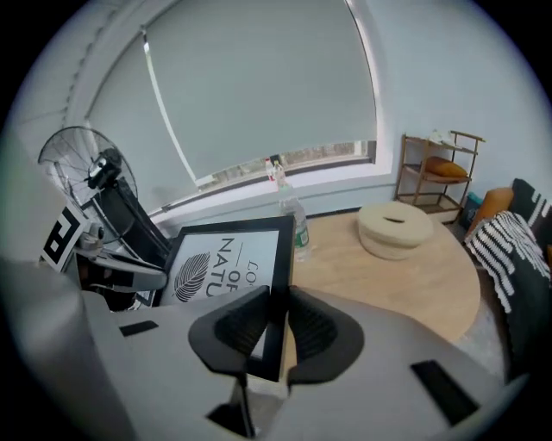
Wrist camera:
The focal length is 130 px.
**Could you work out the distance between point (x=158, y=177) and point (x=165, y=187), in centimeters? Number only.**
17.7

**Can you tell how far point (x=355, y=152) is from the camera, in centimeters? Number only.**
127.4

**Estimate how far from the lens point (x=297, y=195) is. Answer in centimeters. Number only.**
124.7

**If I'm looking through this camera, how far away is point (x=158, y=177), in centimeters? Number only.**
138.7

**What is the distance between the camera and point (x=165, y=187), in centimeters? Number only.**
150.2

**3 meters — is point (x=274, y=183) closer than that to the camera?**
Yes

